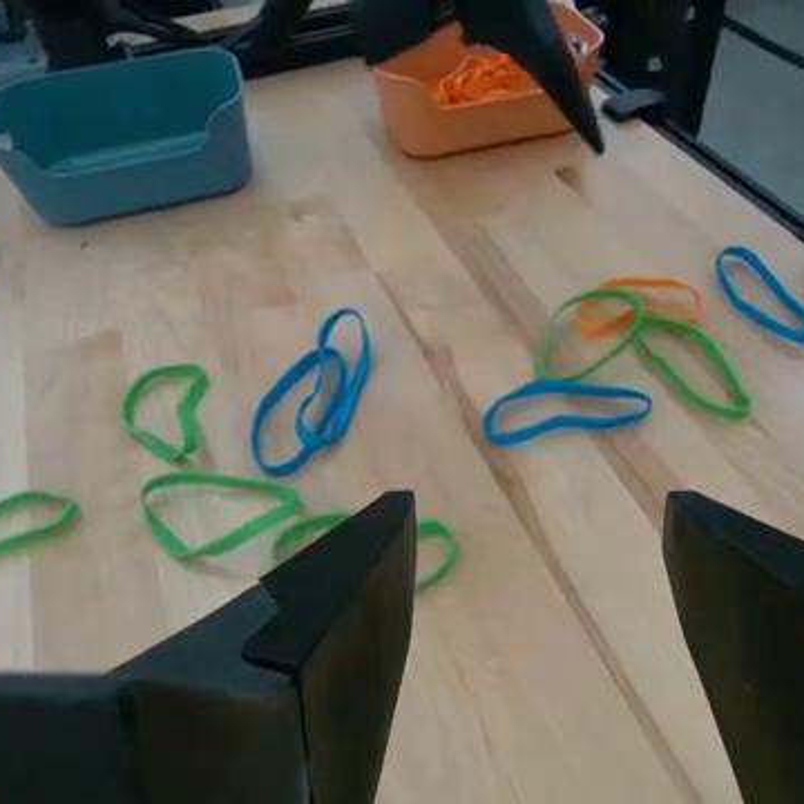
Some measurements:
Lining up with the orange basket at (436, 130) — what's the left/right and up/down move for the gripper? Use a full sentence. Lining up the fingers on the orange basket at (436, 130) means moving them 40 millimetres left and 65 millimetres up.
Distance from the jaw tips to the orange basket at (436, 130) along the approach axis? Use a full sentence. The orange basket at (436, 130) lies ahead of the gripper tips, along the gripper axis, by 412 millimetres.
